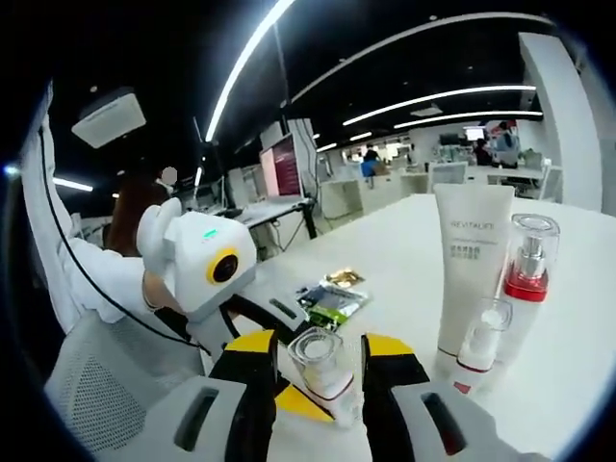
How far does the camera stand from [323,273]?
455 millimetres

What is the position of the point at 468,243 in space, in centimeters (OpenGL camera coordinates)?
(10.4, -0.2, -11.7)

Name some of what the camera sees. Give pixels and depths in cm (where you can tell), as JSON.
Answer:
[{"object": "tube", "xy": [472, 269], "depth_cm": 11.7}, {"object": "small bottle", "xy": [478, 342], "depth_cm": 8.5}, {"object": "sachets", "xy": [332, 300], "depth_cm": 34.3}, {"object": "pump bottle", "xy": [528, 260]}, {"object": "clear bottle", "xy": [320, 371]}]

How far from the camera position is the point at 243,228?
131 millimetres

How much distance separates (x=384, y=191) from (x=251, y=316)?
294.2 centimetres

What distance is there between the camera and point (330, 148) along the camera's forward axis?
5106mm

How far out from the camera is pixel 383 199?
9.524 feet

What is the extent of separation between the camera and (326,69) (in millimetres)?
2432

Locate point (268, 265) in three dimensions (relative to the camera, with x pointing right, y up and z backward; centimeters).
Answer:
(-15.5, -7.4, -58.3)

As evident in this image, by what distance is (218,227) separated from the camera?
0.394 feet

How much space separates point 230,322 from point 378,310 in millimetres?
225

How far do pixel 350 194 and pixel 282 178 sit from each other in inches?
137.34

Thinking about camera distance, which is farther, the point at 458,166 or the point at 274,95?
the point at 458,166

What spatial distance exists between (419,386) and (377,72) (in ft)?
13.268

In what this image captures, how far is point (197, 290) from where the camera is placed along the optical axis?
0.112 metres

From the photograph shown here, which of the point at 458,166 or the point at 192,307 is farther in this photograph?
the point at 458,166

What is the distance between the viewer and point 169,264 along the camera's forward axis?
0.349ft

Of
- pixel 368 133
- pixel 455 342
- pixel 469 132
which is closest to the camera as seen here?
pixel 455 342
